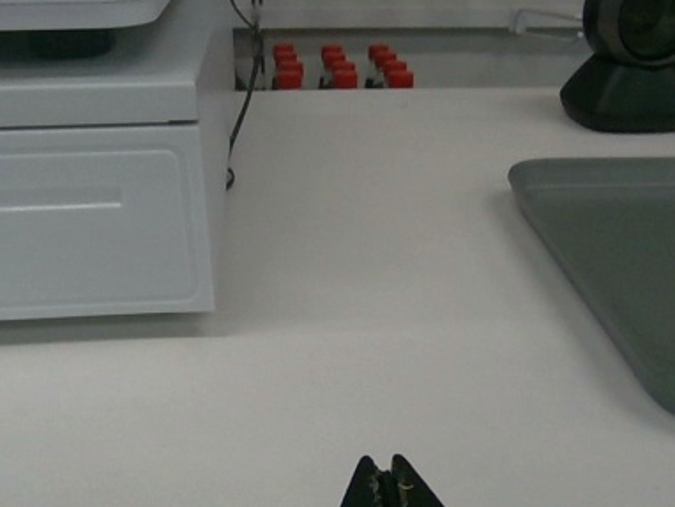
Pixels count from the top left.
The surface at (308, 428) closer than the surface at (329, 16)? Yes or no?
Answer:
Yes
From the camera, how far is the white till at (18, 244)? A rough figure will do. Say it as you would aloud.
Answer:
Twenty-eight centimetres
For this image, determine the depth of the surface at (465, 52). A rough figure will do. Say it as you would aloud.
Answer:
One hundred twenty centimetres
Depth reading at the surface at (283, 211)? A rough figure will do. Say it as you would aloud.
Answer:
Forty-five centimetres
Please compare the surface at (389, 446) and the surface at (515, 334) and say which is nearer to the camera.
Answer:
The surface at (389, 446)
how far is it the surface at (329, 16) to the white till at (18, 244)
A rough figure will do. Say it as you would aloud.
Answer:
Ninety-five centimetres
